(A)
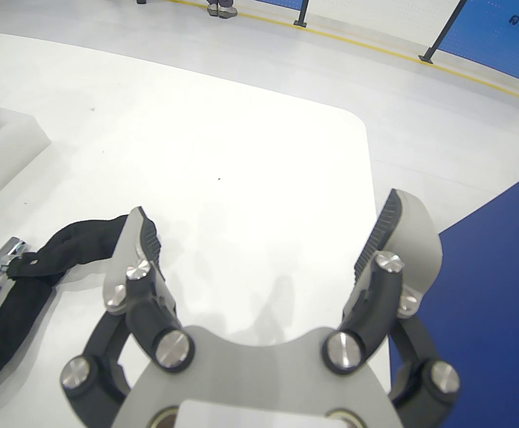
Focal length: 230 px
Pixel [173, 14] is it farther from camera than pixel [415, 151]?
yes

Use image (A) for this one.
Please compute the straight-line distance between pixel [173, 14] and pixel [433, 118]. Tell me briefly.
roughly 2.66 m

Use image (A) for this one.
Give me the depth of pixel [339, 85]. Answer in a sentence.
I'd estimate 1.83 m.

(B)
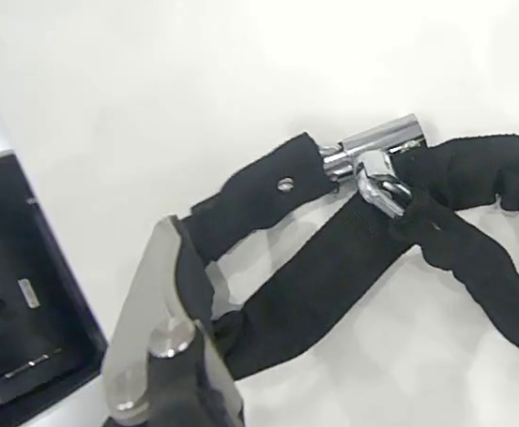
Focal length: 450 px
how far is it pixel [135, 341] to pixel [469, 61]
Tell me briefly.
Estimated: 0.18 m.

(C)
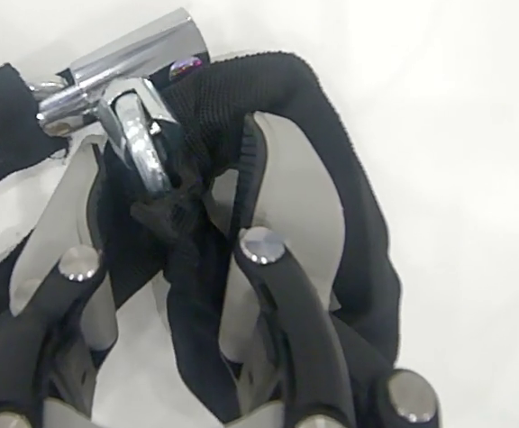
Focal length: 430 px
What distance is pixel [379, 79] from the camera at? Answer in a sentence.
The camera is 0.14 m from pixel [379, 79].

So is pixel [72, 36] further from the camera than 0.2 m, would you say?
no

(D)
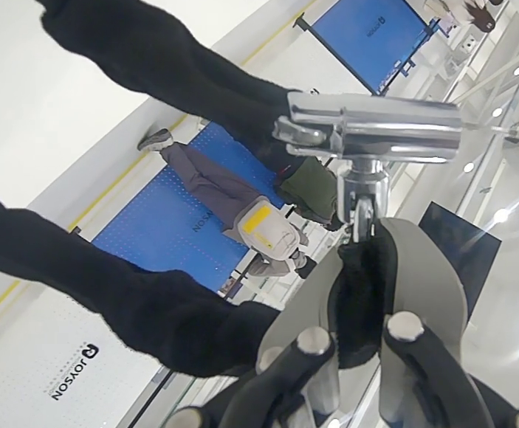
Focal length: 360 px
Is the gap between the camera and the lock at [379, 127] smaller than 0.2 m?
yes

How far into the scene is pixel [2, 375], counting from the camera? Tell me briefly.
Roughly 2.72 m.

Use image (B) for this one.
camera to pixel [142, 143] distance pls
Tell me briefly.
Roughly 0.24 m from the viewpoint.

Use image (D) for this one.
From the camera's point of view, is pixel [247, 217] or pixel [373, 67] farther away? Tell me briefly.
pixel [373, 67]

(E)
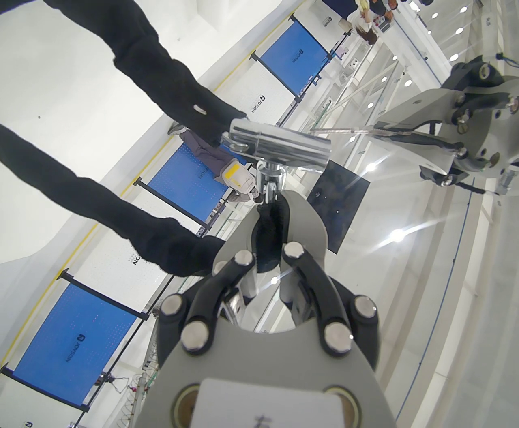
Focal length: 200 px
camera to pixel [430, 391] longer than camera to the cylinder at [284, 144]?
yes

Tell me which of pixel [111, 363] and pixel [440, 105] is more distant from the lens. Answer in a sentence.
Pixel [111, 363] is further away.

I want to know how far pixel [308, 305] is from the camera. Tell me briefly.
0.07 m from the camera.

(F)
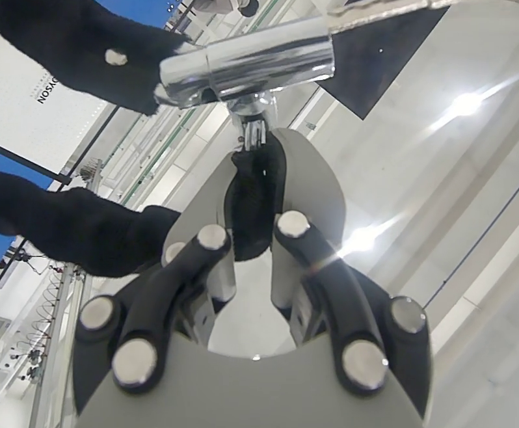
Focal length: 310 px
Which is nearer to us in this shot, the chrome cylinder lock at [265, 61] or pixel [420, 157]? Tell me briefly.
Looks like the chrome cylinder lock at [265, 61].

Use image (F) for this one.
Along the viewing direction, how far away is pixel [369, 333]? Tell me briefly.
Depth: 0.07 m.

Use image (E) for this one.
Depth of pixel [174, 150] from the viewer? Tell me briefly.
2.81 m or so.

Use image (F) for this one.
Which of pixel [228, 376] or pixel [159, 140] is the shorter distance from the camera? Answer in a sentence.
Pixel [228, 376] is nearer the lens.

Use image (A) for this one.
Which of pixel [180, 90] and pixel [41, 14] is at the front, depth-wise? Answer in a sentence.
That's pixel [180, 90].

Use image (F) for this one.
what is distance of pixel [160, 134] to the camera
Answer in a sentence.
I'd say 5.39 m.

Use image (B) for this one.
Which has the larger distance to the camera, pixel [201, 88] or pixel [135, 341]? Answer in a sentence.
Pixel [201, 88] is the more distant one.

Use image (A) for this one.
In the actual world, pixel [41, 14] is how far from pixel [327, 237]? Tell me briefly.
Roughly 3.29 m in a straight line.

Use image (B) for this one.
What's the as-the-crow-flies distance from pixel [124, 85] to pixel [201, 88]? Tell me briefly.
About 0.04 m apart.

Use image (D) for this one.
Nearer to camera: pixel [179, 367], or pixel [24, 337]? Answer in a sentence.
I'd say pixel [179, 367].

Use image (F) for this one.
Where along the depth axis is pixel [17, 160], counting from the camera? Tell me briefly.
Close to 2.65 m.

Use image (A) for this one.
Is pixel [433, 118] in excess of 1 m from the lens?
yes

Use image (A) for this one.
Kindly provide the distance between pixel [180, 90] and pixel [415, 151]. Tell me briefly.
Roughly 1.62 m.

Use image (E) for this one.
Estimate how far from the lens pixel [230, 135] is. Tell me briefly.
Around 0.09 m.

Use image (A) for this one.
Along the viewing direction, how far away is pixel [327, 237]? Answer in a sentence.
It's roughly 0.31 m from the lens.

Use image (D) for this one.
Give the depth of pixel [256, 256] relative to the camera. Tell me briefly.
Somewhere near 2.82 m.

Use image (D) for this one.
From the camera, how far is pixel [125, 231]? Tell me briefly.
Approximately 3.02 m.

